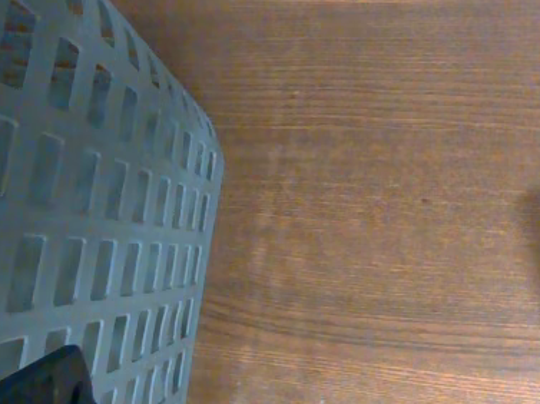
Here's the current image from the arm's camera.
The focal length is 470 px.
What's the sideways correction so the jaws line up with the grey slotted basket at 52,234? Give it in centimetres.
Left 10.1 cm.
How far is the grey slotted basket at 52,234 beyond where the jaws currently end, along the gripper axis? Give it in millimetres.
80 mm.
